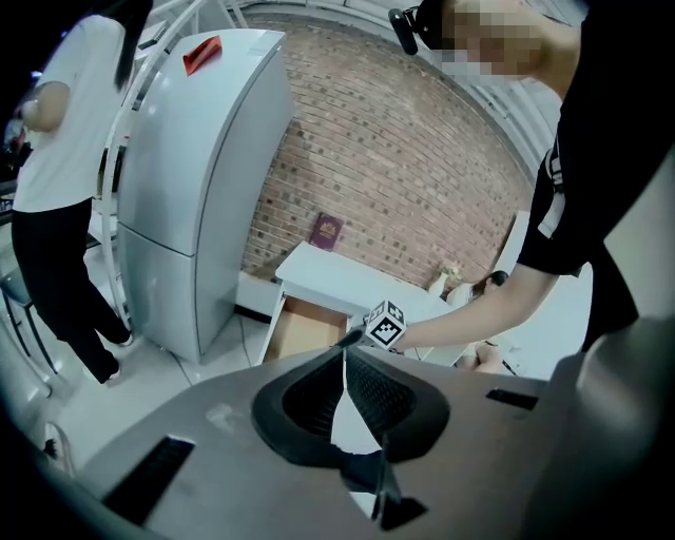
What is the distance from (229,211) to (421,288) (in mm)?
1419

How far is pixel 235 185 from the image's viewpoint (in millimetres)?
560

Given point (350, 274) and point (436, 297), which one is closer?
point (350, 274)

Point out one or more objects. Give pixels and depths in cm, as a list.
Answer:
- grey fridge (201, 179): 36.1 cm

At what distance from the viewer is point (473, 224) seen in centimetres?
112.8

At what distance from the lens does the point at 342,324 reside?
0.70m

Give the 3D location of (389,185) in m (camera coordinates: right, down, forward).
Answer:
(0.329, -0.564, 0.972)

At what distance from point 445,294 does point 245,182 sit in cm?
167.4

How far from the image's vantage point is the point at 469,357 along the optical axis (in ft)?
2.79

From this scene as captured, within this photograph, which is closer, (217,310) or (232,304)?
(217,310)

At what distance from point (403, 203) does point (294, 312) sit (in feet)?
3.21

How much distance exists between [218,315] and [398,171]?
1493 mm

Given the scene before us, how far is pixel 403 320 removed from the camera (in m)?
0.34

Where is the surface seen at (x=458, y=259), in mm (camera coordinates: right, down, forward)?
(1048, -83, 1234)

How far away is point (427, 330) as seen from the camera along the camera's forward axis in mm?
322

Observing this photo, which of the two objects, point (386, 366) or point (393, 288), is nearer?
point (386, 366)

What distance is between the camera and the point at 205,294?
0.61 meters

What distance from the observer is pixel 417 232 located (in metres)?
1.11
